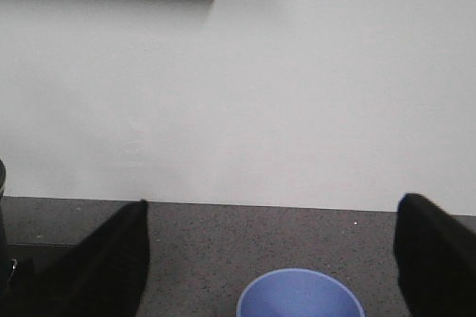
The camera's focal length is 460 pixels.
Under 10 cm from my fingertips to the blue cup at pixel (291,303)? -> No.
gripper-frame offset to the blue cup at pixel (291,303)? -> Right: 1.4 cm, down: 18.0 cm, forward: 16.3 cm.
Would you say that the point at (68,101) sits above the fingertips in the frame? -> Yes.
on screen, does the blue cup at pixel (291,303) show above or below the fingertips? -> Below.
